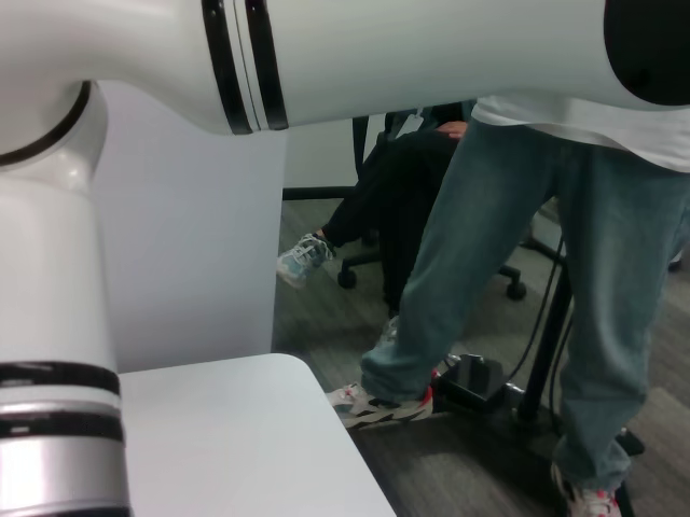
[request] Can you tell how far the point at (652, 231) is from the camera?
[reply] 1.042 meters
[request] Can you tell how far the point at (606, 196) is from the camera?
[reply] 1.039 meters
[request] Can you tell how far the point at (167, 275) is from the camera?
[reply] 0.566 meters
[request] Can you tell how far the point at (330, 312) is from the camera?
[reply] 2.127 meters
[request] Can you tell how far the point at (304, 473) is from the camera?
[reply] 0.467 meters
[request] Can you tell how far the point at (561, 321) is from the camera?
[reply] 1.401 meters
